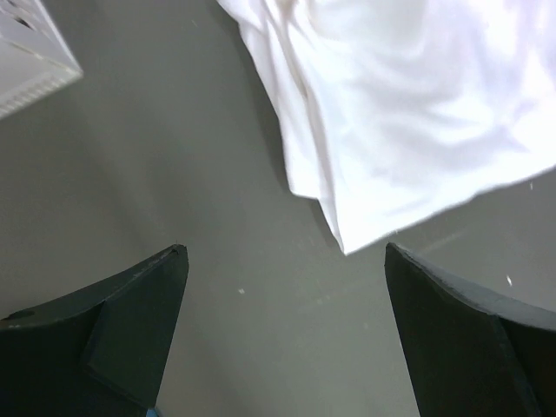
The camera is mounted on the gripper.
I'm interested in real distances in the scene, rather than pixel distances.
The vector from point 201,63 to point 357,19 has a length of 4.8 in.
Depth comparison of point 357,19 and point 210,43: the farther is point 210,43.
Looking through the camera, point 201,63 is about 10.6 in away.
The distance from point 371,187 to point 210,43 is 6.7 in.
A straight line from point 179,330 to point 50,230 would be 5.5 in long.
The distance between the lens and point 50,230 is 11.1 in.
